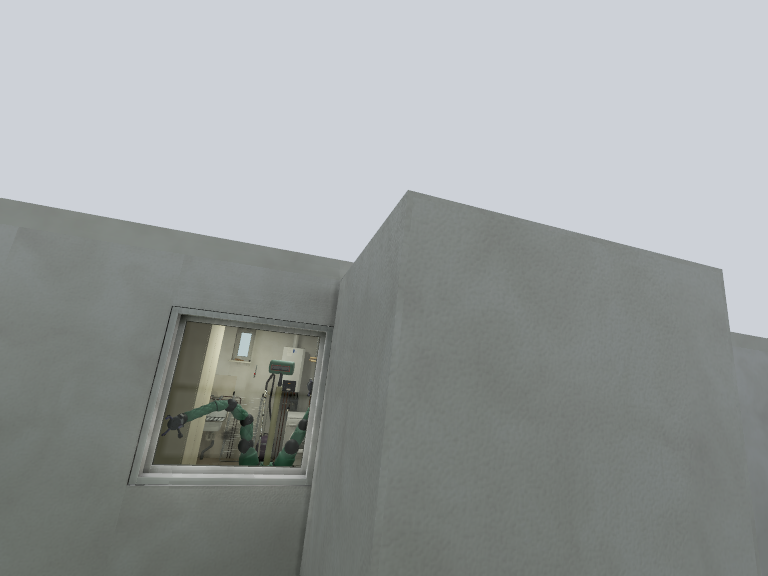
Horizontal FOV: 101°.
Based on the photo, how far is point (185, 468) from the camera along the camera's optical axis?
1.891 metres

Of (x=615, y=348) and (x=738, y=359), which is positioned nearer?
(x=615, y=348)

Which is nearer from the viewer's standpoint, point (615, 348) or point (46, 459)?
point (615, 348)

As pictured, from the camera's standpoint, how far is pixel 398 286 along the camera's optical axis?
36.01 inches

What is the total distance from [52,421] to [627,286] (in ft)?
9.203

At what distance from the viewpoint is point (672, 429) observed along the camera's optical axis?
3.616ft

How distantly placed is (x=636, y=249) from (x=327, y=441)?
5.407ft

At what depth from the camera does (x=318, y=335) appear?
2241 mm

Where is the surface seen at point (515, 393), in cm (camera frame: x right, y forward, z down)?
(39.4, 95.8, 31.6)

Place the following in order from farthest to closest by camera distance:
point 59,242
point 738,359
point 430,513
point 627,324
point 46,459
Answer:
point 738,359 → point 59,242 → point 46,459 → point 627,324 → point 430,513

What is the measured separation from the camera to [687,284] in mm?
1256

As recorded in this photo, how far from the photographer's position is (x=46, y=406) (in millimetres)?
1711

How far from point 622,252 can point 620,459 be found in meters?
0.712

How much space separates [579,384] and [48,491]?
8.381 feet

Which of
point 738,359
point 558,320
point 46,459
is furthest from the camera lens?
point 738,359

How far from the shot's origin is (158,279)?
196.5 cm

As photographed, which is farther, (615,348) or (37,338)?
(37,338)

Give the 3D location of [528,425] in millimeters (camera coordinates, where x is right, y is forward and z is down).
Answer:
(430, 951, 409)

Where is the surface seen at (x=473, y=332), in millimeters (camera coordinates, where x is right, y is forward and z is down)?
(267, 955, 133)

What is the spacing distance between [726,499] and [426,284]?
1.314m

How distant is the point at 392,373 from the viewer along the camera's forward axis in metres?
0.865

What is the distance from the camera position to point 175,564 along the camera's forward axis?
174.3 cm

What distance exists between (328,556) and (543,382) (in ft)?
3.429
